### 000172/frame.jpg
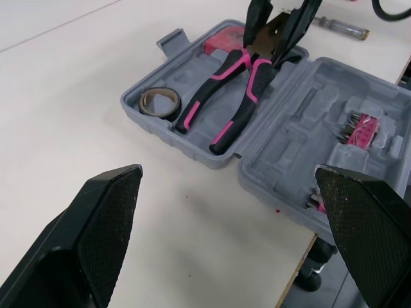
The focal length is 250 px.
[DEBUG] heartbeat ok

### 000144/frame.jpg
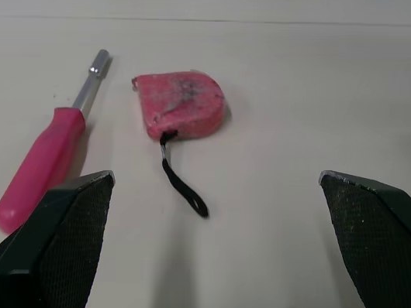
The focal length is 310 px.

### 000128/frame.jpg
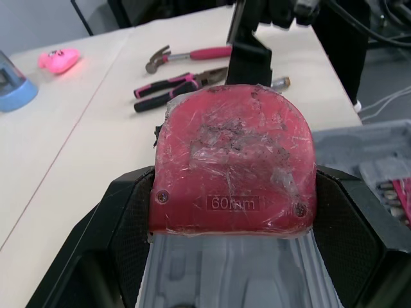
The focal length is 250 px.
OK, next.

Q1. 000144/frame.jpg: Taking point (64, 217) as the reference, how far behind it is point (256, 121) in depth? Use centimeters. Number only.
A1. 15.6

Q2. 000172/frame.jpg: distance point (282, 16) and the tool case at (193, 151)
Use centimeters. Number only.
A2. 17.0

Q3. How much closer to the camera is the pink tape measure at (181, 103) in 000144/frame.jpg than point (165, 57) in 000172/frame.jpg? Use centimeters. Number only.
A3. 10.4

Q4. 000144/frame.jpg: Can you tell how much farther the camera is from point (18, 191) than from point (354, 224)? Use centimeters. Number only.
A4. 6.1

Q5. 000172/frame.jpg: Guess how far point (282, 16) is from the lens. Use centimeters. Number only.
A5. 25.5

